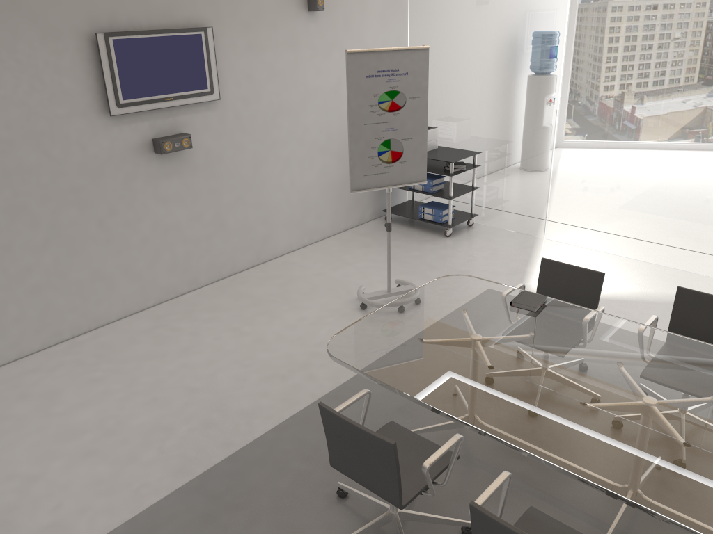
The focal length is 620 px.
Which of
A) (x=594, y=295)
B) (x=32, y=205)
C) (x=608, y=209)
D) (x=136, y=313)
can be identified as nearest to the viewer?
(x=594, y=295)

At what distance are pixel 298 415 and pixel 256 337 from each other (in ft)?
3.60

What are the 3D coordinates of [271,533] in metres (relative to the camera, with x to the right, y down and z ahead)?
(-0.42, 1.31, 3.04)

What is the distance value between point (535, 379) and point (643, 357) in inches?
24.0

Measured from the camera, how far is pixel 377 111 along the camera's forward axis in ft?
15.3

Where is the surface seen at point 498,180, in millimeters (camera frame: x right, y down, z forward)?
(1570, -961, 6843)

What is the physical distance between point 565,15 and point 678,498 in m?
4.88

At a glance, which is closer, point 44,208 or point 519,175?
point 44,208

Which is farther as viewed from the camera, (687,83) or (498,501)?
(687,83)

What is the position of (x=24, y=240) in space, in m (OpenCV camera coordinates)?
(-2.39, -0.19, 4.46)

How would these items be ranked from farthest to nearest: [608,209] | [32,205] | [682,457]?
[608,209] → [32,205] → [682,457]

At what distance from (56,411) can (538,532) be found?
10.2 feet

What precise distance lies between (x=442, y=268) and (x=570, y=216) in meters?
1.54

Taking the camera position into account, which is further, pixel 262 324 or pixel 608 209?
pixel 608 209

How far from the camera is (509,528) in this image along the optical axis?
2.02 m

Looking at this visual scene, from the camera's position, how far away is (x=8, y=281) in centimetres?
445

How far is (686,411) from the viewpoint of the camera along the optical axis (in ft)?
8.81

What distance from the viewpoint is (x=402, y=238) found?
681cm

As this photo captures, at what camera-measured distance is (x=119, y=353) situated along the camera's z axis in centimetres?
468

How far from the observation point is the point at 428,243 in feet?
21.8

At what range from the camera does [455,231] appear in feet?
22.9

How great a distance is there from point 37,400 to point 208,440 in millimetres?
1323

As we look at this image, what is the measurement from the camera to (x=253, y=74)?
559cm
